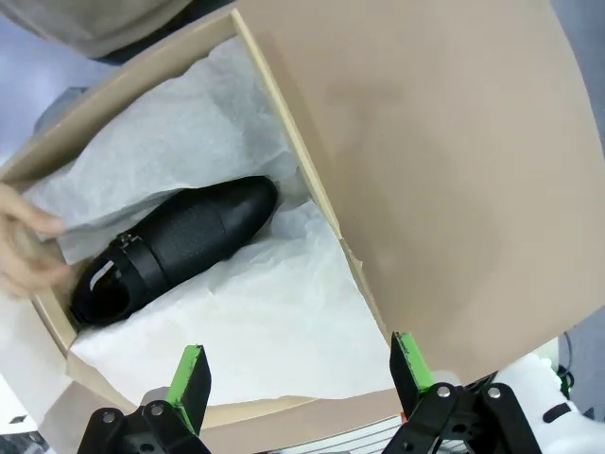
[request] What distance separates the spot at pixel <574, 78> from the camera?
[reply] ~274 millimeters.
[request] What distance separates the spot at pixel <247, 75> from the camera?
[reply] ~255 millimeters.
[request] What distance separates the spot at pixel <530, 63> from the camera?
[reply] ~287 millimeters.
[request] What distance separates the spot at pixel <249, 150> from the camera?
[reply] ~278 millimeters.
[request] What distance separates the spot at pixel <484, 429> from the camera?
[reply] ~79 millimeters.
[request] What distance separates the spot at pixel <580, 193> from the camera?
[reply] ~304 millimeters.
